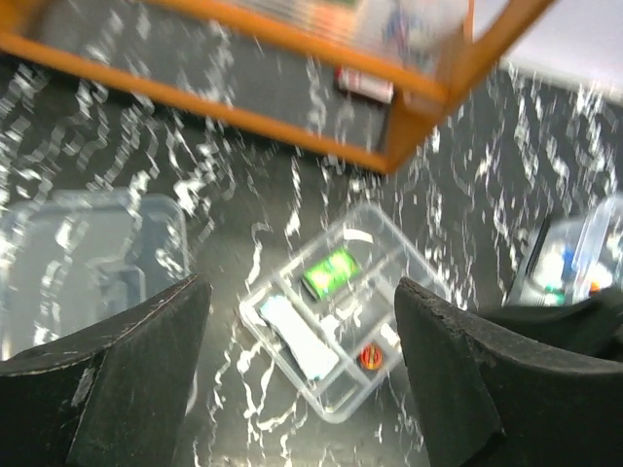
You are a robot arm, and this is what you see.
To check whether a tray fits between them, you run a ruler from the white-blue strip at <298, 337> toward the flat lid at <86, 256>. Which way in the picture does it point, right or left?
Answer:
left
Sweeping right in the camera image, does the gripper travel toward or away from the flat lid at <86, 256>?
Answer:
away from
